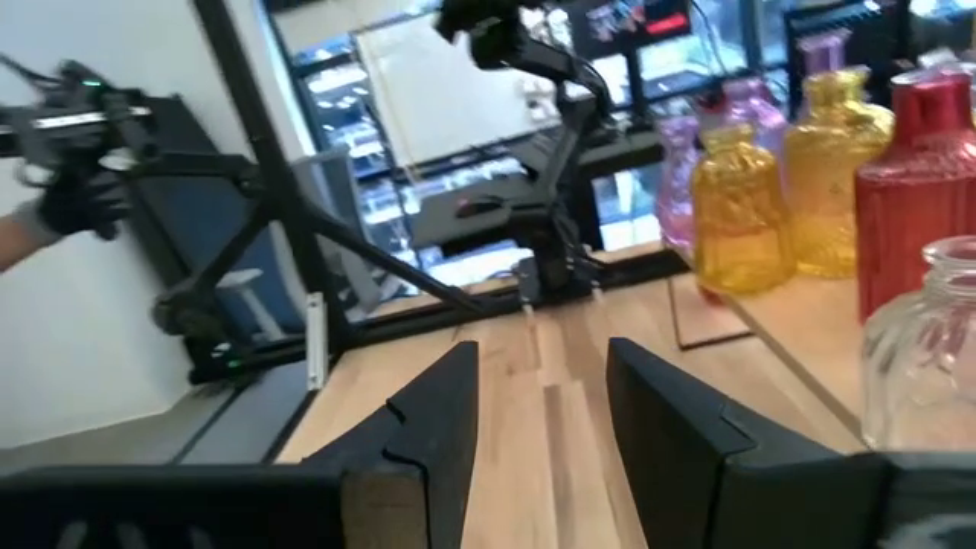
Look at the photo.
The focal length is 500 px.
Since the yellow vase @ (743,253) won't move, the red vase @ (917,183) must go to the left in the image to meet it.
Pushing the yellow vase @ (743,253) to the red vase @ (917,183) moves it, in depth from the camera, closer
